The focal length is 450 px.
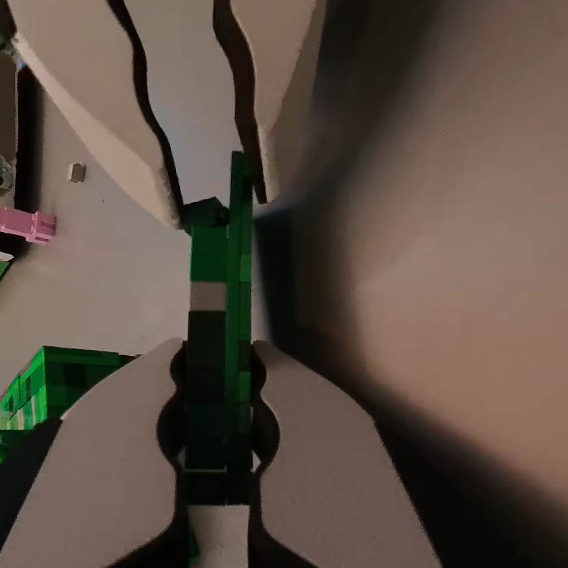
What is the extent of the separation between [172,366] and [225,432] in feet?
0.07

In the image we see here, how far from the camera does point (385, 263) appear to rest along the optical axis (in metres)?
0.12

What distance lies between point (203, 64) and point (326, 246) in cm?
11.8

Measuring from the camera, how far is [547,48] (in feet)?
0.37

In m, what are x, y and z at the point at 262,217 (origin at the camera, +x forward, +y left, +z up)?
(0.163, 0.009, 0.021)

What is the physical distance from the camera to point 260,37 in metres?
0.11

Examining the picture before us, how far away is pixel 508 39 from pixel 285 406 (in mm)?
92

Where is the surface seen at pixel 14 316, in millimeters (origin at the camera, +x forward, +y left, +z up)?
(371, 242, -29)

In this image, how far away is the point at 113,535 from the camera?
0.198ft

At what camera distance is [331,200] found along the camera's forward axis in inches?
5.60

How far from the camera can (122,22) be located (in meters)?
0.11

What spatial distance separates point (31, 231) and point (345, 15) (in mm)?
262

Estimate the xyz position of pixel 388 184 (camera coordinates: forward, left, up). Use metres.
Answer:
(0.130, -0.025, 0.024)

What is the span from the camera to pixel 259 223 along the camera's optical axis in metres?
0.16

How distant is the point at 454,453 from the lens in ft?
0.33

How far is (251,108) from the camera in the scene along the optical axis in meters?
0.12
